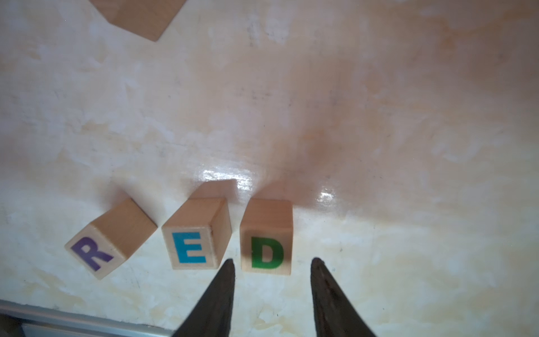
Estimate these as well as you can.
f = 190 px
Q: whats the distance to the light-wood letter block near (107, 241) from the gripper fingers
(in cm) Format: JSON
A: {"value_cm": 10}
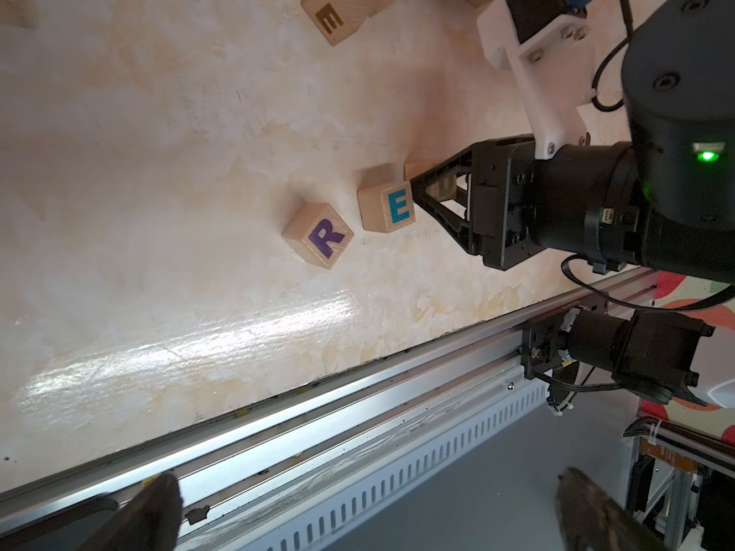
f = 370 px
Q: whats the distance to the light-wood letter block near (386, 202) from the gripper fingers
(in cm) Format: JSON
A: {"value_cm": 19}
